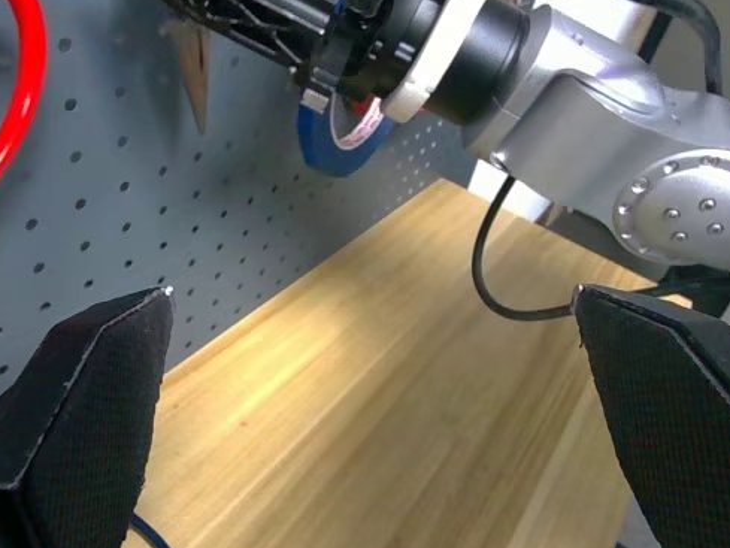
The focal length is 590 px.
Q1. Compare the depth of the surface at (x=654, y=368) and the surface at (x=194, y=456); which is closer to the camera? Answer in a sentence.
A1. That's the surface at (x=654, y=368).

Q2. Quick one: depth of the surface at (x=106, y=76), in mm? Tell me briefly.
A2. 242 mm or so.

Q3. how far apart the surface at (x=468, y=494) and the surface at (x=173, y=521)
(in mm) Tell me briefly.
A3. Just about 179 mm.

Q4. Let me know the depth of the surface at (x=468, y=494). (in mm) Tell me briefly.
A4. Roughly 376 mm from the viewpoint.

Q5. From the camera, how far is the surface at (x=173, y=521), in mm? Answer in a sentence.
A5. The camera is 317 mm from the surface at (x=173, y=521).

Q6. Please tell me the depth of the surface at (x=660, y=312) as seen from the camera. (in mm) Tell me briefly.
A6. About 85 mm.

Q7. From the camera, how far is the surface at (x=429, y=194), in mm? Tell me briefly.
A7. Close to 643 mm.

